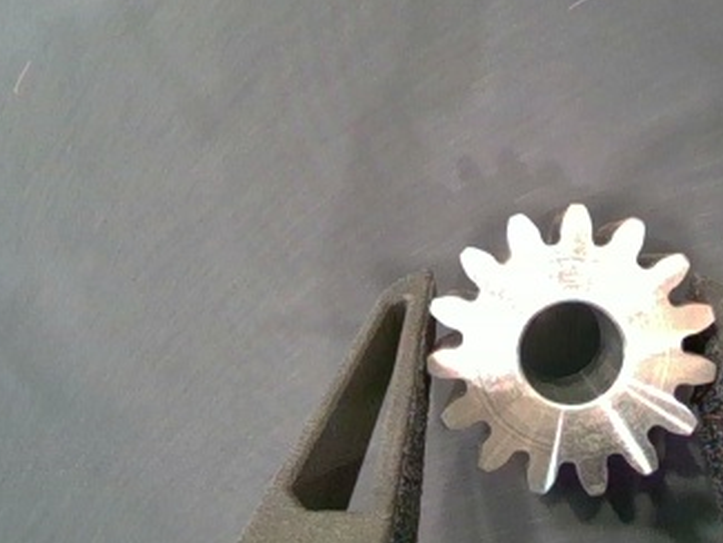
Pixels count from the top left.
> Depth estimate for the spot at 483,510, please.
A. 14.3 cm B. 6.6 cm C. 67.1 cm D. 30.9 cm
A
> Length of the straight line joining the spot at 101,463 and the spot at 592,386?
A. 21.9 cm B. 4.9 cm C. 2.4 cm D. 10.4 cm
D
> Quick one: the spot at 272,310 nearer the lens than the spot at 592,386?
A. Yes B. No
B
> So how far away from us is the spot at 490,145 in this picture?
A. 31.0 cm B. 68.0 cm C. 6.5 cm D. 14.2 cm
D
> Need depth of the spot at 303,38 from the camera.
A. 14.9 cm B. 1.8 cm C. 3.6 cm D. 7.3 cm
A
